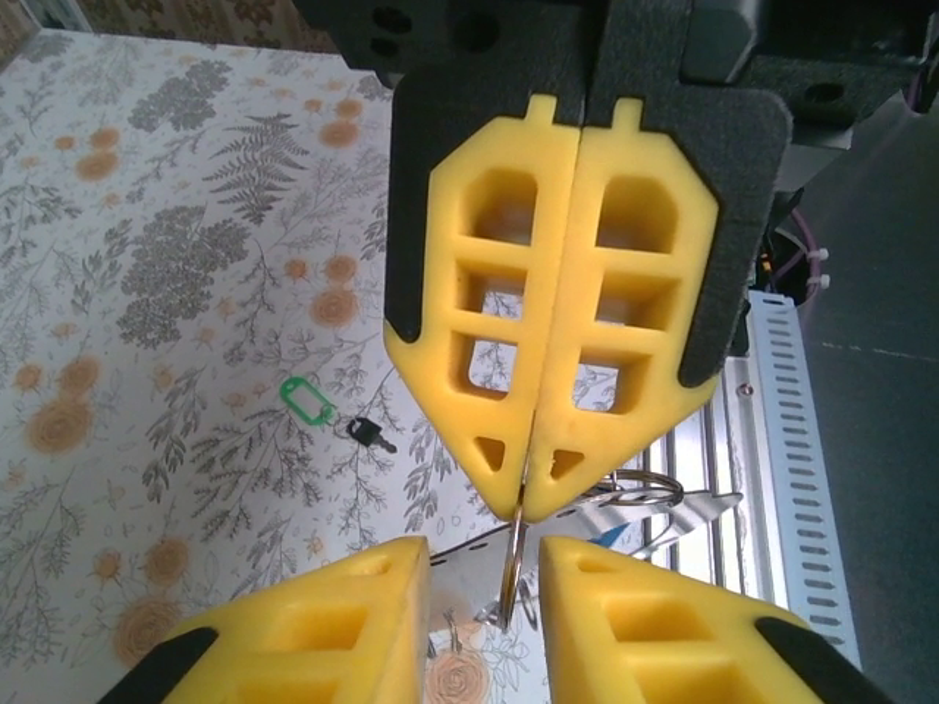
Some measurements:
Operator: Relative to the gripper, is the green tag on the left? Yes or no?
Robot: Yes.
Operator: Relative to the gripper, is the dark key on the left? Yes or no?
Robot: Yes.
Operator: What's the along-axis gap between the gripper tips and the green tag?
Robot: Still 30.9 centimeters.
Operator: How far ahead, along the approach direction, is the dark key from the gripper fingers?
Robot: Still 28.4 centimeters.
